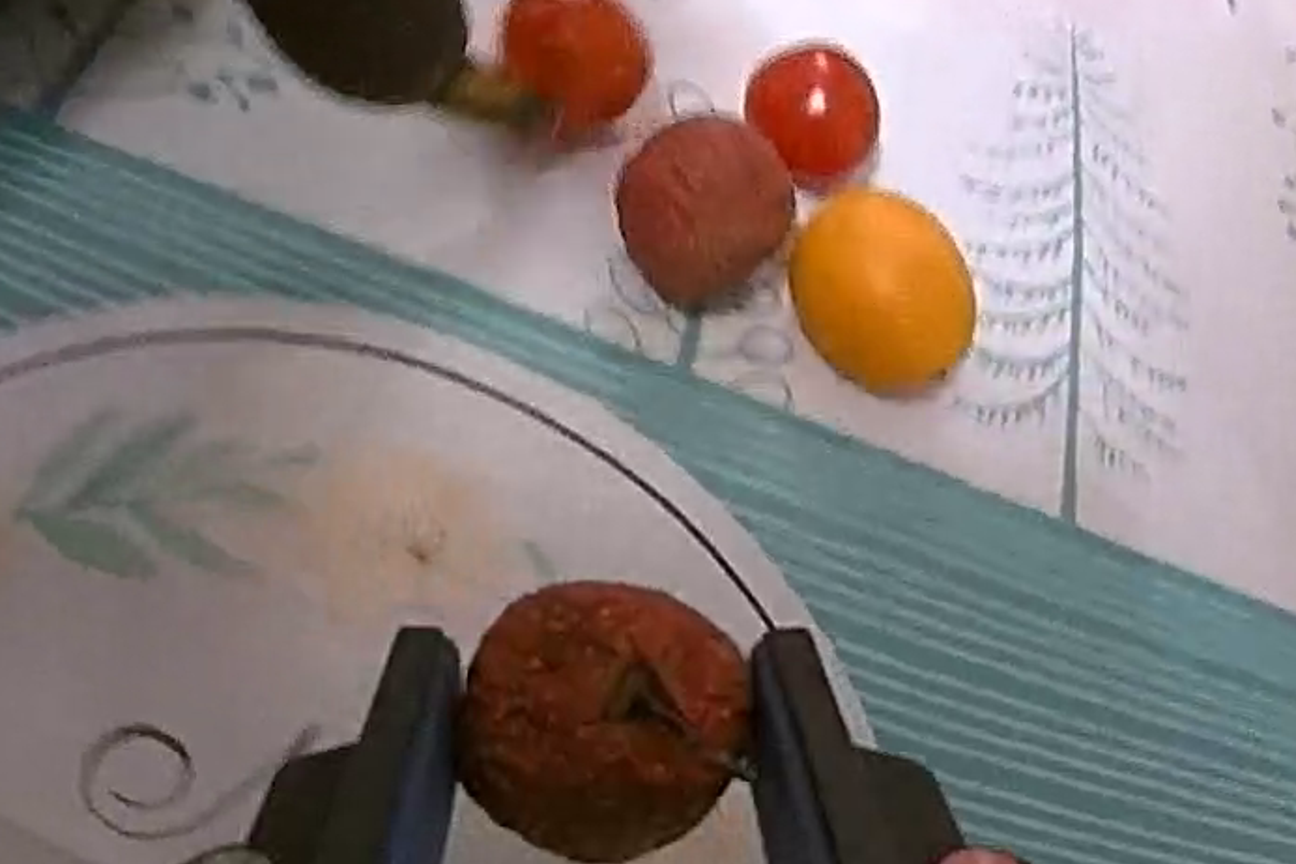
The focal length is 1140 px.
Input: Would it be a mistake to describe the yellow-orange citrus as being to the left of the red tomato at (575, 55) in this photo?
a: yes b: no
Output: a
Input: Passing an item from the spot of the red tomato at (575, 55) to the spot of the yellow-orange citrus, which image direction does it move: left or right?
a: right b: left
Output: a
